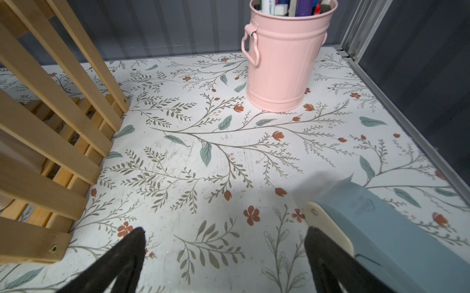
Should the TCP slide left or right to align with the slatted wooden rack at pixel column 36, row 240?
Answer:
Left
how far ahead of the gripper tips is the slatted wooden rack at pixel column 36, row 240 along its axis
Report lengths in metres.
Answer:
~0.026 m
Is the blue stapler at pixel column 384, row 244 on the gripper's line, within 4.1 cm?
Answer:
No
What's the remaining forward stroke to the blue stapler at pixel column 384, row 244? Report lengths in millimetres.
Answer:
~8 mm
